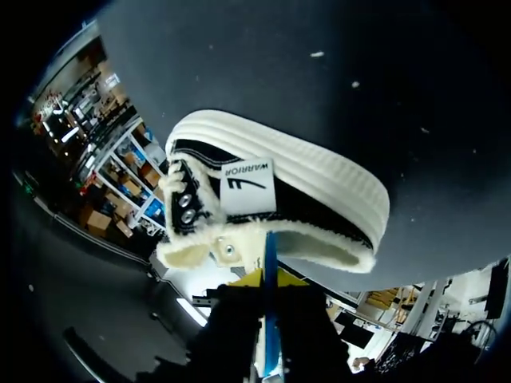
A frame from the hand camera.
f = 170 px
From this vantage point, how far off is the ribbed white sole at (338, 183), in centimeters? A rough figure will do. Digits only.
9
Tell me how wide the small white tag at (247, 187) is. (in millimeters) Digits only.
34
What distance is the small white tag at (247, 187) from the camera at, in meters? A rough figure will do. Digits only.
0.10
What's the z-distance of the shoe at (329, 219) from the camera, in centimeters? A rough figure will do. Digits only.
9
